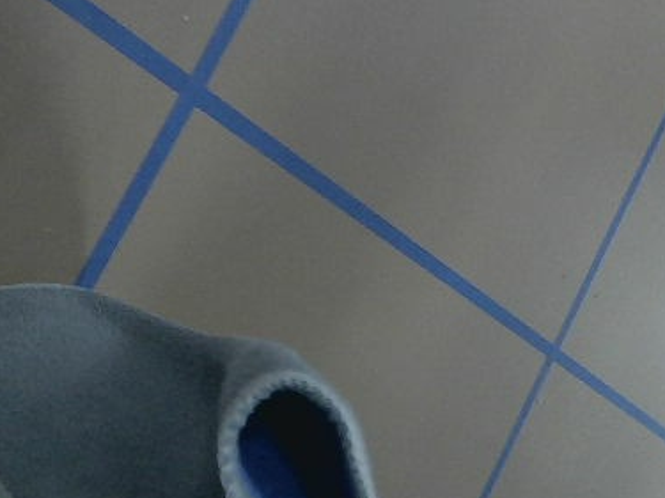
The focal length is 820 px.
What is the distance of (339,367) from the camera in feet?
1.605

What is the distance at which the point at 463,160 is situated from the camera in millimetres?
513

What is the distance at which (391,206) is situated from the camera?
1.574ft

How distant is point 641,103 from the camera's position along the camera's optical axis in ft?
2.094

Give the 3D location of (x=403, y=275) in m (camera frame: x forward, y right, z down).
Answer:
(0.505, 0.043, 0.016)

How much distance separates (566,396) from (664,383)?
17.4cm

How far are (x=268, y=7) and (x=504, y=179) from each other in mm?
229

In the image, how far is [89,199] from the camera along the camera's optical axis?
13.71 inches

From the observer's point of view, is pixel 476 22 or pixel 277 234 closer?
pixel 277 234

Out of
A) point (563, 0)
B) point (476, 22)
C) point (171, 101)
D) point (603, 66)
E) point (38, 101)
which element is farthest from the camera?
point (603, 66)

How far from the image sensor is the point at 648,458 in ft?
2.723

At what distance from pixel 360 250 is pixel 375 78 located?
0.098m

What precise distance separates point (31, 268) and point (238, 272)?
0.110 meters

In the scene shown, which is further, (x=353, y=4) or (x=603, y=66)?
(x=603, y=66)

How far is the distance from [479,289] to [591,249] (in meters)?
0.134

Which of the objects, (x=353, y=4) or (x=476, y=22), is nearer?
(x=353, y=4)

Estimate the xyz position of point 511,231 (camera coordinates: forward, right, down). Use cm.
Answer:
(57.0, 12.1, -1.3)

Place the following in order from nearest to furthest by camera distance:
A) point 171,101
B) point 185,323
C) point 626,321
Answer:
point 171,101, point 185,323, point 626,321

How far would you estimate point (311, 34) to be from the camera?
40.4cm

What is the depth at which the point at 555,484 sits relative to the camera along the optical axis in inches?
28.09

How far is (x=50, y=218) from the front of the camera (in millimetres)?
339

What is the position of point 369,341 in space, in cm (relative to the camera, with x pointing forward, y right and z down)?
(50.1, 2.2, 5.5)

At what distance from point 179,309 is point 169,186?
6.3 cm
